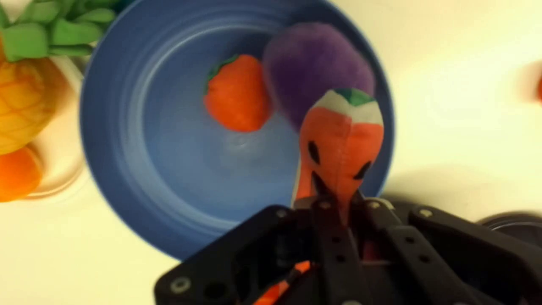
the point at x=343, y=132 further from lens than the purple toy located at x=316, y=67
no
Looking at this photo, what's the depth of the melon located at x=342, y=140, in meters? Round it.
0.13 m
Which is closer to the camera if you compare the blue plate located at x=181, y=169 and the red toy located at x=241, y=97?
the red toy
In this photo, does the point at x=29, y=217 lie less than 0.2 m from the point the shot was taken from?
no
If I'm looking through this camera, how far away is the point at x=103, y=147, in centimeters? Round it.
27 cm
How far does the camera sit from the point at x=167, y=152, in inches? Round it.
11 in
